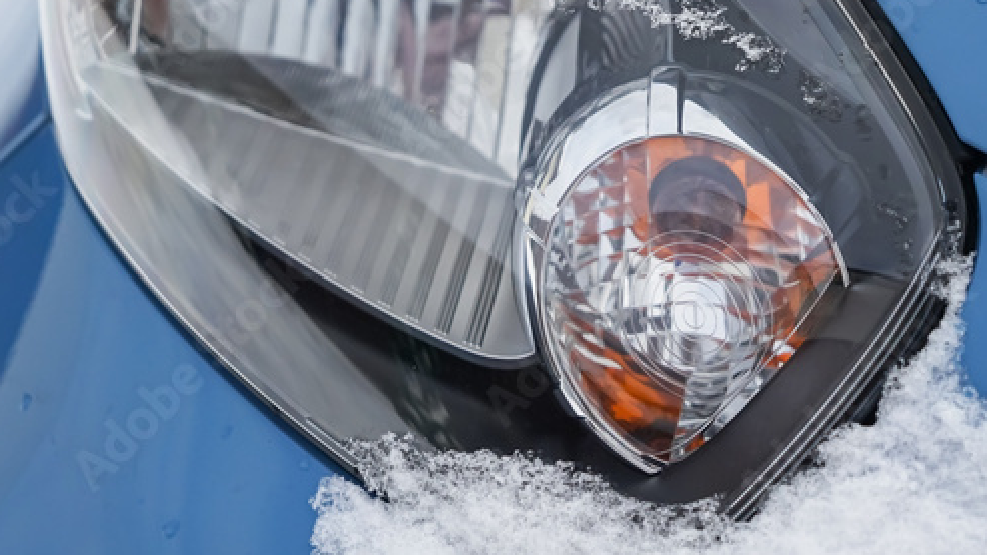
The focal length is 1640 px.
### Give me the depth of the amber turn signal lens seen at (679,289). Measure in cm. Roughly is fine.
53 centimeters

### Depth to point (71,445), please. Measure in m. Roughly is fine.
0.57 meters

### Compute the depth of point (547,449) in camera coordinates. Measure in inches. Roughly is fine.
22 inches

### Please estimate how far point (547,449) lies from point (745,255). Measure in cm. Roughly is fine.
9 centimeters

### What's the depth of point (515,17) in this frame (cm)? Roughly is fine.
57 centimeters

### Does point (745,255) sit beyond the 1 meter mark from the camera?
No

